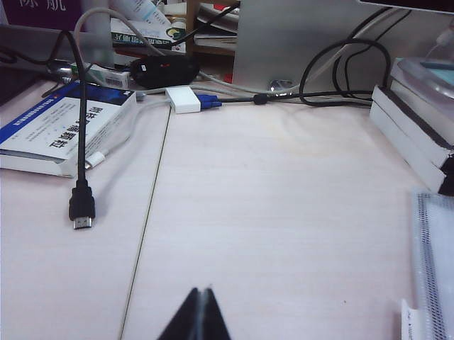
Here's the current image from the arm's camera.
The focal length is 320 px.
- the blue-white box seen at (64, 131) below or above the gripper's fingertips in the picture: Above
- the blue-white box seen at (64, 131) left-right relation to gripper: Left
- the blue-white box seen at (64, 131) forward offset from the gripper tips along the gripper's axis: 26.4 cm
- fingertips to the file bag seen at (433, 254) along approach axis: 16.0 cm
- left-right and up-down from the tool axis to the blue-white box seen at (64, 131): 17.7 cm left, then 5.4 cm down
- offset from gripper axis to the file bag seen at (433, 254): 19.2 cm right, then 13.2 cm down
